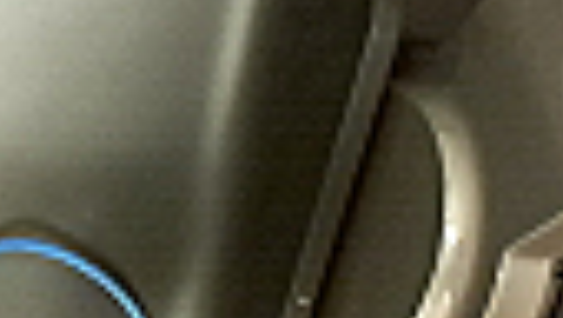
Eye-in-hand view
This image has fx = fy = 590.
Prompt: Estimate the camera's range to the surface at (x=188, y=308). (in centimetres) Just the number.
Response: 23

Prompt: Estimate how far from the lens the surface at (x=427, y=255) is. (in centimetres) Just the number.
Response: 18

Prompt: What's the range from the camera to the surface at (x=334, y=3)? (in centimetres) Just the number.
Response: 22

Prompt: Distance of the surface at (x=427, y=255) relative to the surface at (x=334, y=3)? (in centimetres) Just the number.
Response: 10

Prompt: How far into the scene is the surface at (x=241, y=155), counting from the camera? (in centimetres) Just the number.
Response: 23

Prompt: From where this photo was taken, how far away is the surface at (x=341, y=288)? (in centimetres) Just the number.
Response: 21

